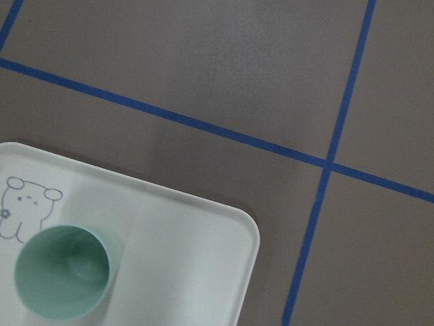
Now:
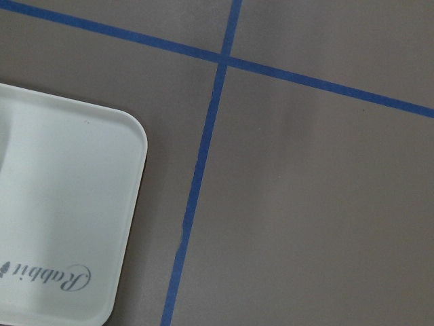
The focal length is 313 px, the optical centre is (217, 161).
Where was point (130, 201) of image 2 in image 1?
[237, 293]
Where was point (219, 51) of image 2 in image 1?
[324, 157]
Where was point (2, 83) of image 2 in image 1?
[133, 176]
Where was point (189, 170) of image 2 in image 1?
[291, 266]
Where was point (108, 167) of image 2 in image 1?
[220, 259]
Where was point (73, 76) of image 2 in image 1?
[194, 172]
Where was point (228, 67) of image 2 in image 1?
[332, 172]
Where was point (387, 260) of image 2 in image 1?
out of view
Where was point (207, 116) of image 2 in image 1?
[310, 216]
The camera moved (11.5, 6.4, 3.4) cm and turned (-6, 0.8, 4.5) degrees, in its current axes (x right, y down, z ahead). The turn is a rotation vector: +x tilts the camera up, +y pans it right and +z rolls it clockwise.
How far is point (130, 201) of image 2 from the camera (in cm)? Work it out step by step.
In image 1: (237, 293)
Lens distortion: small
Corrected for the turn = (237, 293) rotated by (6, -0.8, -4.5) degrees = (241, 254)
Parallax in x = 241 - 130 = 111 px
Pixels from centre = 241 - 217 = 24 px
Depth = (focal length · move right - pixels from centre · move ahead) / parallax = (313 · 11.5 - 24 · 3.4) / 111 = (3599.5 - 81.6) / 111 = 3517.9 / 111 = 31.7 cm
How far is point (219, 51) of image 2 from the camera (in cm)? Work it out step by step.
In image 1: (324, 157)
Lens distortion: small
Corrected for the turn = (324, 157) rotated by (6, -0.8, -4.5) degrees = (318, 116)
Parallax in x = 318 - 219 = 99 px
Pixels from centre = 318 - 217 = 101 px
Depth = (focal length · move right - pixels from centre · move ahead) / parallax = (313 · 11.5 - 101 · 3.4) / 99 = (3599.5 - 343.4) / 99 = 3256.1 / 99 = 32.9 cm
